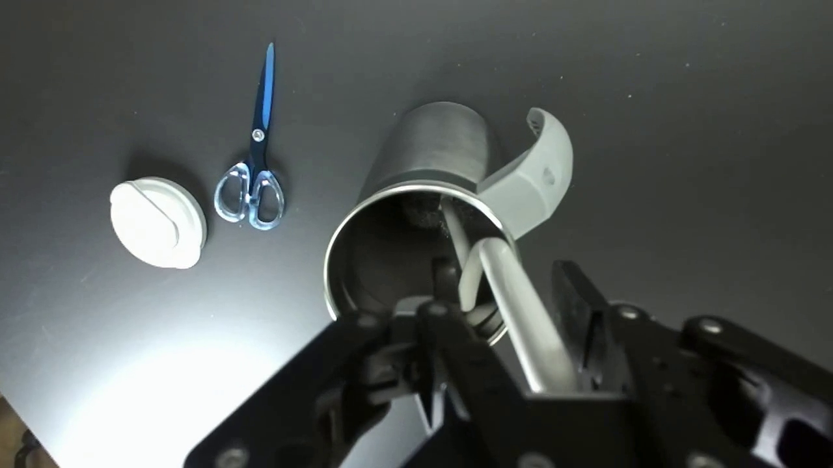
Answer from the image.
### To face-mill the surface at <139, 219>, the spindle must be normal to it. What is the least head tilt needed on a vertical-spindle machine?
4 degrees

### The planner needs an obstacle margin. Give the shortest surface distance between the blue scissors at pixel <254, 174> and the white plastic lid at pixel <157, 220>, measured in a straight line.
0.011m

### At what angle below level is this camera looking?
67 degrees

